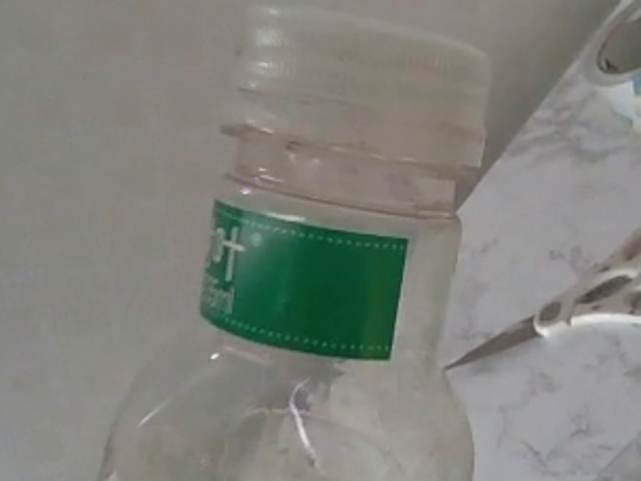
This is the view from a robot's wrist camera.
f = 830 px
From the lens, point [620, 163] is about 21.1 in away.
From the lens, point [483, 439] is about 18.0 in away.
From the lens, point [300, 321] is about 4.8 in away.
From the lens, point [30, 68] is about 24.0 in away.
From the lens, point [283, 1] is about 26.5 in away.
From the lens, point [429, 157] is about 4.9 in away.
